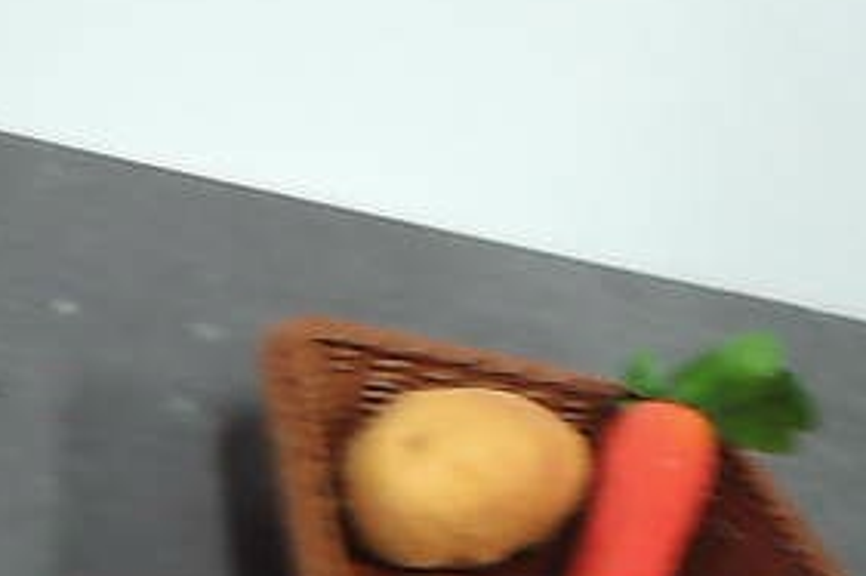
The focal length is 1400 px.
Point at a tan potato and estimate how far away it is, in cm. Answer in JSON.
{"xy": [463, 475], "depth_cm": 45.8}
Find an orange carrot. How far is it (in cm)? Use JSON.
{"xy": [639, 555], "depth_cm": 46.4}
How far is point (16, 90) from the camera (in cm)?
75.5
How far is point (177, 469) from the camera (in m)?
0.520
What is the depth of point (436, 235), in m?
0.819
